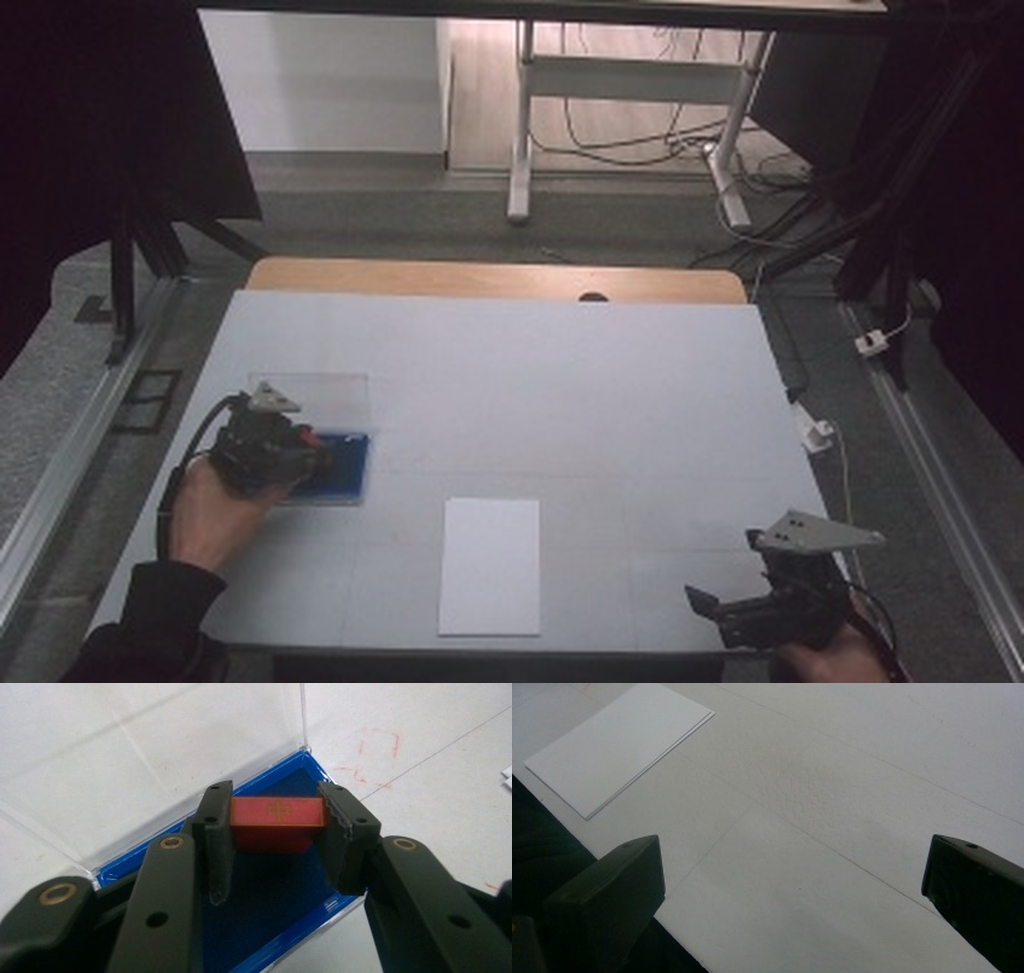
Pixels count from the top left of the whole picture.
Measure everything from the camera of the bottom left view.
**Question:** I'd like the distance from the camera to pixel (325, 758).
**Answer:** 17.2 centimetres

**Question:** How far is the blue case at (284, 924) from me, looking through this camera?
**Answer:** 12.4 centimetres

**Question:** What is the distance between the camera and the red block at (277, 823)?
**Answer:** 9.7 centimetres

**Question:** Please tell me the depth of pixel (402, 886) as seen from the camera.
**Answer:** 6.2 centimetres

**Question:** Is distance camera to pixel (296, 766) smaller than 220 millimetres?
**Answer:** yes

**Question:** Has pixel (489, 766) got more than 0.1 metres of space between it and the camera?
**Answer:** yes

